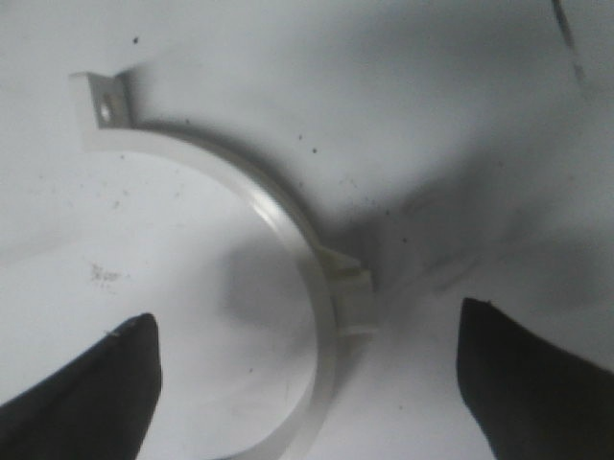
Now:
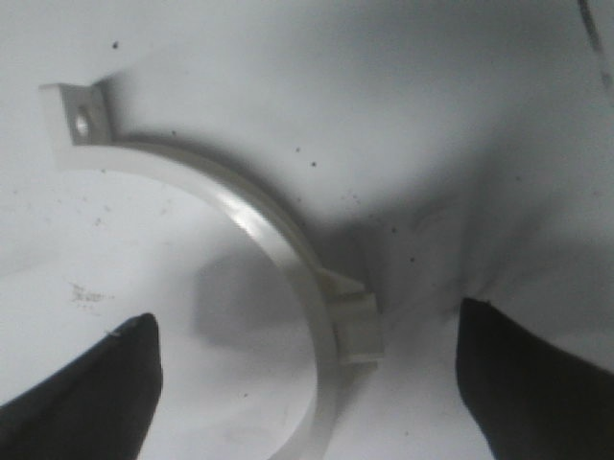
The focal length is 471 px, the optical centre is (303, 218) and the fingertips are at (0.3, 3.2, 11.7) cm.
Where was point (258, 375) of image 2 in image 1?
[263, 351]
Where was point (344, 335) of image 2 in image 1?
[342, 308]
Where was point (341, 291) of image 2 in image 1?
[339, 267]
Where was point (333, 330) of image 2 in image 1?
[332, 304]
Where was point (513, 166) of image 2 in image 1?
[500, 156]
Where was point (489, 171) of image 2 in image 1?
[479, 161]
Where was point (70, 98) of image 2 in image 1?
[97, 86]
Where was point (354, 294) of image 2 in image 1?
[351, 270]
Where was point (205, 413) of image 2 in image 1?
[214, 389]
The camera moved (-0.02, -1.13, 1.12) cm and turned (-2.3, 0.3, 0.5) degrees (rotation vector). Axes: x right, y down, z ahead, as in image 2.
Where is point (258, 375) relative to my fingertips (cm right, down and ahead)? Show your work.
Same point in image 1: (263, 351)
Lens distortion: small
Without the rotation = (263, 351) rotated by (2.3, -0.3, -0.5) degrees = (262, 331)
Shift in y = 331 - 375 = -44 px
Pixels from centre = 331 - 218 = 113 px
Depth = (focal length * move down - pixels from centre * move ahead) / shift = (471 * (-1.13) - 113 * 1.12) / (-44) = (-532.23 - 126.56) / (-44) = -658.79 / (-44) = 15.0 cm
Right of the camera = (x - centre x) * depth / focal length = (258 - 303) * 15.0 / 471 = -1.4 cm
Down from the camera = (y - centre y) * depth / focal length = (375 - 218) * 15.0 / 471 = 5.0 cm
From the fingertips = (right, down, depth) - fingertips = (-1.4, 5.0, 15.0) - (0.3, 3.2, 11.7) = (-1.7, 1.8, 3.3) cm
Between the fingers? no
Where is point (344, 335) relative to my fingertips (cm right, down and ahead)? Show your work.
Same point in image 1: (342, 308)
Lens distortion: small
Without the rotation = (342, 308) rotated by (2.3, -0.3, -0.5) degrees = (340, 288)
Shift in y = 288 - 335 = -47 px
Pixels from centre = 288 - 218 = 70 px
Depth = (focal length * move down - pixels from centre * move ahead) / shift = (471 * (-1.13) - 70 * 1.12) / (-47) = (-532.23 - 78.4) / (-47) = -610.63 / (-47) = 13.0 cm
Right of the camera = (x - centre x) * depth / focal length = (344 - 303) * 13.0 / 471 = 1.1 cm
Down from the camera = (y - centre y) * depth / focal length = (335 - 218) * 13.0 / 471 = 3.2 cm
From the fingertips = (right, down, depth) - fingertips = (1.1, 3.2, 13.0) - (0.3, 3.2, 11.7) = (0.8, 0.0, 1.3) cm
Between the fingers? maybe
